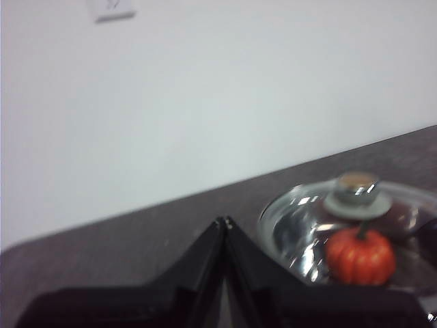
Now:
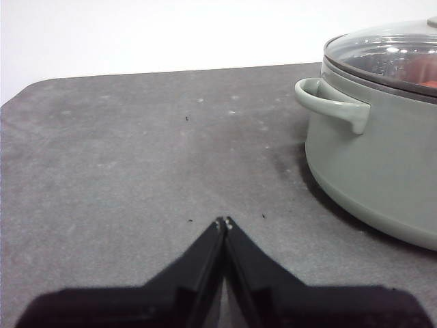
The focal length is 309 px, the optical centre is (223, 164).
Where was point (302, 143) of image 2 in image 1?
hidden
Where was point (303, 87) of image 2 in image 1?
hidden
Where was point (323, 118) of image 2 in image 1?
hidden
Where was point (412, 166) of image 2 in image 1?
out of view
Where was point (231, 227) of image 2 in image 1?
on the gripper
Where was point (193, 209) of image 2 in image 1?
out of view
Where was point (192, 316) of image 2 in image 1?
on the gripper
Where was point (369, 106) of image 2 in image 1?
hidden
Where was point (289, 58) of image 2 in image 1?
[235, 177]
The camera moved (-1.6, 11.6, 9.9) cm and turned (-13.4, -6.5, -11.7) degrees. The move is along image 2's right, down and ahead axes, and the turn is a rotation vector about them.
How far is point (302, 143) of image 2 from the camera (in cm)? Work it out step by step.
Match in image 1: hidden, so can't triangulate
Depth: about 43.4 cm
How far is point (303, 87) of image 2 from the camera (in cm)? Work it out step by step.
Match in image 1: hidden, so can't triangulate
Depth: about 27.1 cm
